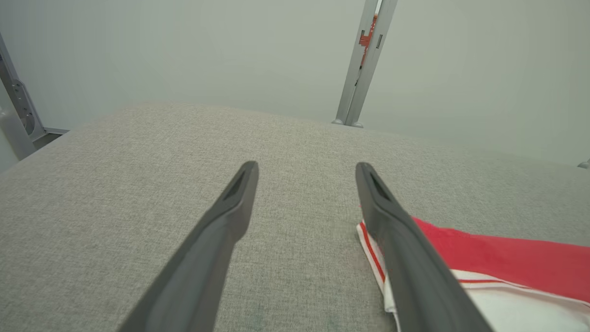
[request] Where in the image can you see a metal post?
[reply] (365, 58)
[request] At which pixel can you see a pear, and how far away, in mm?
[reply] I'd need a view that shows the pear, and this one doesn't.
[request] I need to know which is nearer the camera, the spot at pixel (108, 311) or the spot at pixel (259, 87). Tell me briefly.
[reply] The spot at pixel (108, 311) is closest.
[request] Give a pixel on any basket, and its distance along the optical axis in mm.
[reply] This photo doesn't show any basket.
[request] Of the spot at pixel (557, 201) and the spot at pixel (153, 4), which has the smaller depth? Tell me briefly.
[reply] Going with the spot at pixel (557, 201).
